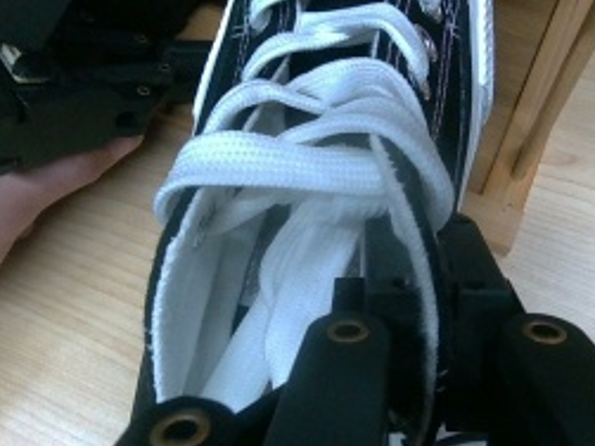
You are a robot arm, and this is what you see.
Seen from the camera, pixel (x=276, y=155) lies at a depth of ten centimetres.
In this photo, of pixel (x=522, y=224) and pixel (x=188, y=328), the one closer to the camera is pixel (x=188, y=328).
The depth of pixel (x=164, y=378) is twelve centimetres.
The picture puts pixel (x=62, y=387) at a depth of twenty-three centimetres.
When pixel (x=439, y=328) and pixel (x=553, y=29) are compared by camera distance, the farther is pixel (x=553, y=29).
